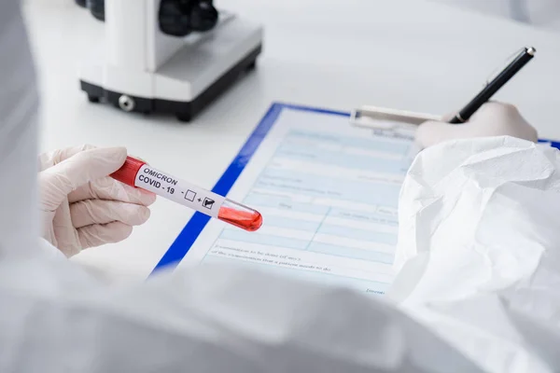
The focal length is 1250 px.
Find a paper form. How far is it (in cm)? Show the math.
Position in the image: (317, 203)
Edge pixels: (179, 265), (414, 153)
Size in pixels = √((414 − 179)² + (265 − 153)²) = 260 px
True size ≈ 19.8 cm
Depth = focal length × true size ÷ size in pixels = 1250 × 19.8 ÷ 260 = 95.2 cm
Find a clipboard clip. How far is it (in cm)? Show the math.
Position in the image: (388, 118)
Edge pixels: (350, 117), (440, 120)
Size in pixels = √((440 − 350)² + (120 − 117)²) = 90 px
True size ≈ 7.5 cm
Depth = focal length × true size ÷ size in pixels = 1250 × 7.5 ÷ 90 = 104.2 cm
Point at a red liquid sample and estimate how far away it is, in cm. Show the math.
Position in the image: (241, 217)
Edge pixels: (217, 212), (261, 223)
Size in pixels = √((261 − 217)² + (223 − 212)²) = 45 px
True size ≈ 3.1 cm
Depth = focal length × true size ÷ size in pixels = 1250 × 3.1 ÷ 45 = 86.1 cm
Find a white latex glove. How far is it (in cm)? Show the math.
Position in the image: (479, 126)
Edge pixels: (416, 133), (525, 120)
Size in pixels = √((525 − 416)² + (133 − 120)²) = 110 px
True size ≈ 8.5 cm
Depth = focal length × true size ÷ size in pixels = 1250 × 8.5 ÷ 110 = 96.6 cm
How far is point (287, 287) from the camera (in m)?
0.60
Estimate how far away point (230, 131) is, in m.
1.05
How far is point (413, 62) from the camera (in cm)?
118.1
